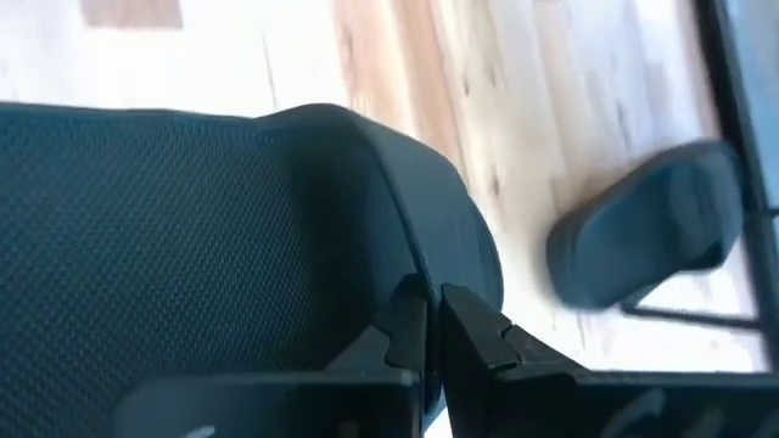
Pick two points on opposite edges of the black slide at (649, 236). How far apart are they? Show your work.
Actual size ≈ 8.8 cm
Endpoints: (627, 175), (665, 277)
Size in the image = √((665 - 627)² + (277 - 175)²) = 109 px
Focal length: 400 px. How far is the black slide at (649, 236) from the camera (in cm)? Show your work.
Distance from the camera = focal length × actual size / size in the image = 400 × 8.8 / 109 = 32.3 cm
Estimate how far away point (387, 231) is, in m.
0.120
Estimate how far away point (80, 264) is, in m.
0.100
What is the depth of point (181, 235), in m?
0.110
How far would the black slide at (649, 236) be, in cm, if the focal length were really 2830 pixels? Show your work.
Distance from the camera = focal length × actual size / size in the image = 2830 × 8.8 / 109 = 228.5 cm
